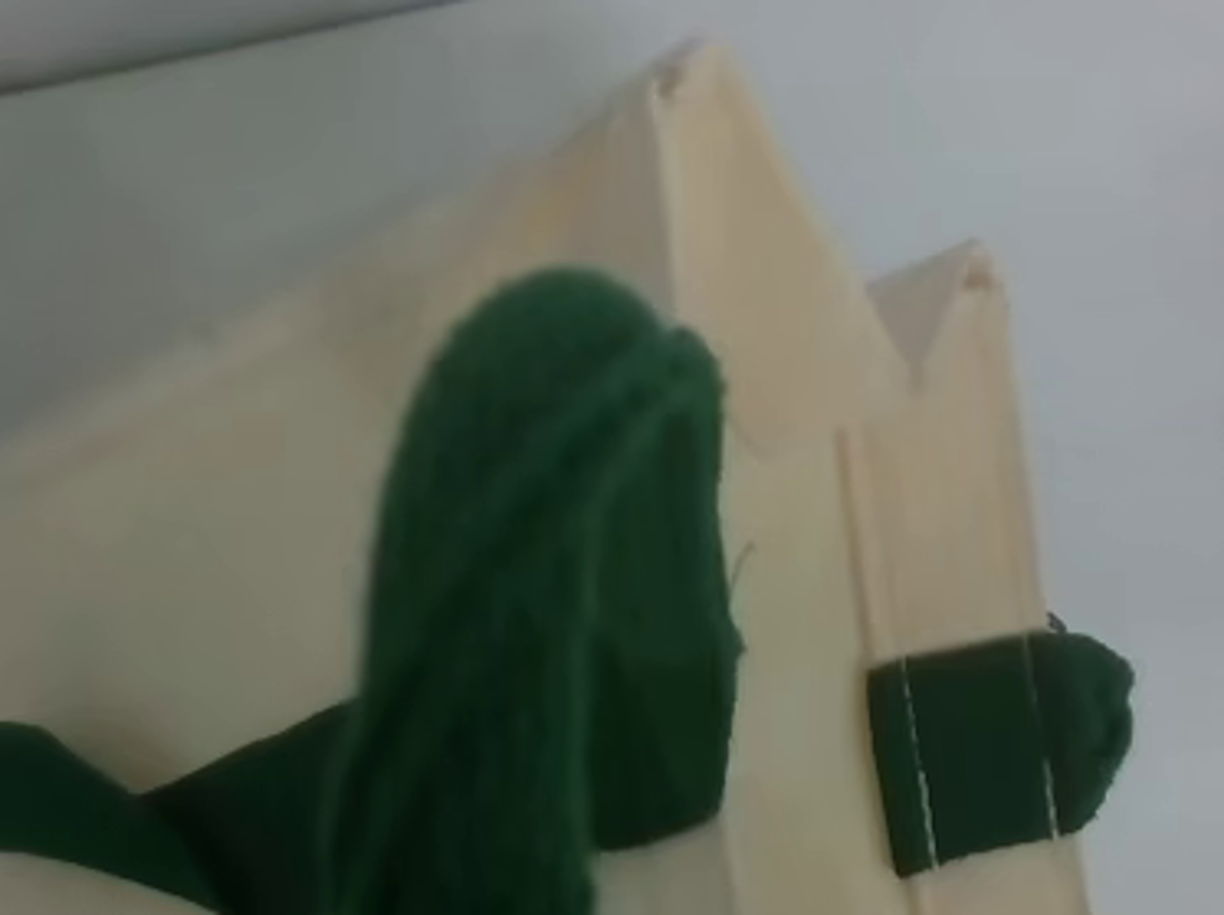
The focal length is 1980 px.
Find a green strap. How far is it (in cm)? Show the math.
Position in the image: (1002, 736)
Edge pixels: (988, 644), (1027, 840)
Apparent size = √((1027 - 988)² + (840 - 644)²) = 200 px
Real size ≈ 4.4 cm
Distance from the camera = focal length × real size / apparent size = 1980 × 4.4 / 200 = 43.6 cm
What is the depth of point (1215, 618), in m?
0.464
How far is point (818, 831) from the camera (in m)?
0.419
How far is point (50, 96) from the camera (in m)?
0.488
